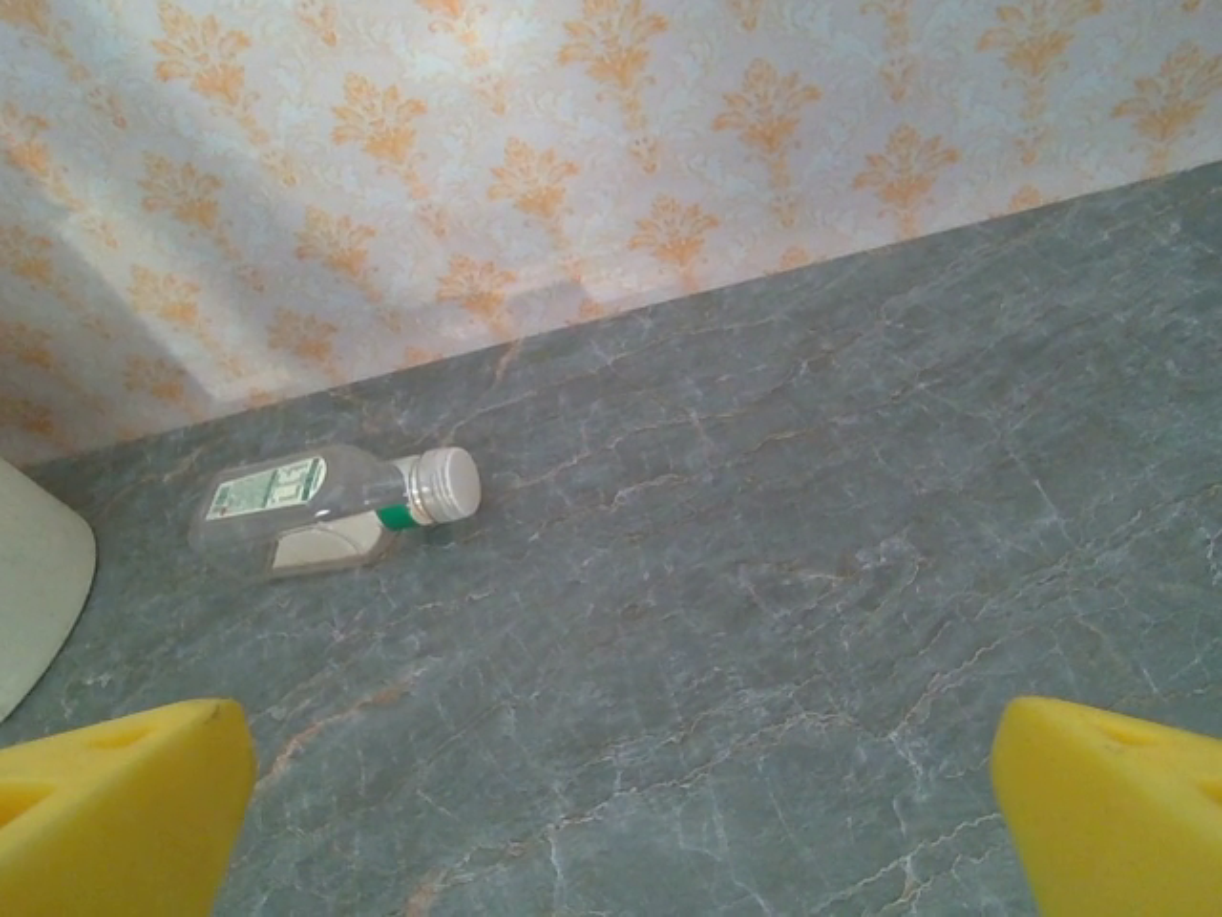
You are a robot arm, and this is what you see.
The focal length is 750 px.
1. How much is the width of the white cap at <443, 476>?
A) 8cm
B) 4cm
B
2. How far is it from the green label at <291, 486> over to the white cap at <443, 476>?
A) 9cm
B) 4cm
A
